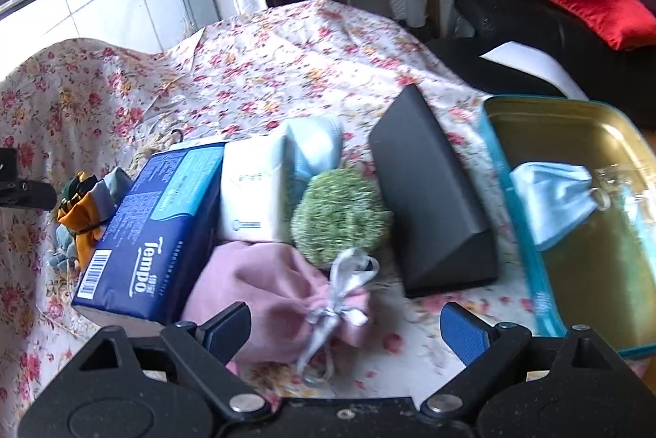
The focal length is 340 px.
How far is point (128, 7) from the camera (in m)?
0.95
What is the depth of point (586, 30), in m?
0.67
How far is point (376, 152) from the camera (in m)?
0.28
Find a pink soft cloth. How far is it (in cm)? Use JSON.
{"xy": [270, 276], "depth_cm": 17.5}
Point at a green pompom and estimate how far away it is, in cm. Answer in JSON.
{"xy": [340, 212], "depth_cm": 19.5}
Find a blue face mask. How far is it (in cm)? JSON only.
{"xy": [554, 192], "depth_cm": 21.7}
